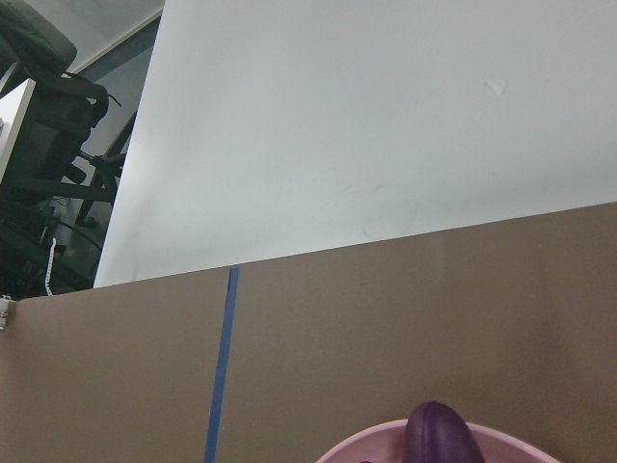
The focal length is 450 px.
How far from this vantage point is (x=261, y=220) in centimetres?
43.8

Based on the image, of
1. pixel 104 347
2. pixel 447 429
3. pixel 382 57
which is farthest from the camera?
pixel 382 57

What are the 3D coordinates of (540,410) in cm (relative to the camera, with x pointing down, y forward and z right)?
(8.9, 22.5, 11.7)

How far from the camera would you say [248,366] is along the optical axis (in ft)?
1.062

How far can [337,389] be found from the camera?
0.283 metres

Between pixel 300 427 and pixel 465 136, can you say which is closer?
pixel 300 427

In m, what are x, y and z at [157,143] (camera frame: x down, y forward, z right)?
(-0.127, 0.633, -0.213)

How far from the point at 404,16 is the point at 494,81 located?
5.53 inches

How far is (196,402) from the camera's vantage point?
337 millimetres

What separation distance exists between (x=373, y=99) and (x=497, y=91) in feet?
0.397

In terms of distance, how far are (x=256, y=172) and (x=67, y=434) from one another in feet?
1.010

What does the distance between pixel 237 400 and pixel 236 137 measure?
1.068ft

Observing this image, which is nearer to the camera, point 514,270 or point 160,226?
point 514,270

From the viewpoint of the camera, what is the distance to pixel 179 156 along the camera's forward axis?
0.591 metres

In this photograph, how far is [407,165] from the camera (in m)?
0.377

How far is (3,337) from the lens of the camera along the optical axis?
0.498 m

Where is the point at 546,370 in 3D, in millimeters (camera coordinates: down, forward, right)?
(71, 229, 122)

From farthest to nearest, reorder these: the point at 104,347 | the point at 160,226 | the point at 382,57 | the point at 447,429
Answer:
1. the point at 160,226
2. the point at 382,57
3. the point at 104,347
4. the point at 447,429

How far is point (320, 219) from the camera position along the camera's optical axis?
39.4 centimetres

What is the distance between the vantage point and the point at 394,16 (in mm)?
458

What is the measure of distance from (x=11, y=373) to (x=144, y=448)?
0.221 m

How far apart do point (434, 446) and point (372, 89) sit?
0.342 meters

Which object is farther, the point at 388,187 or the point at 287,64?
the point at 287,64
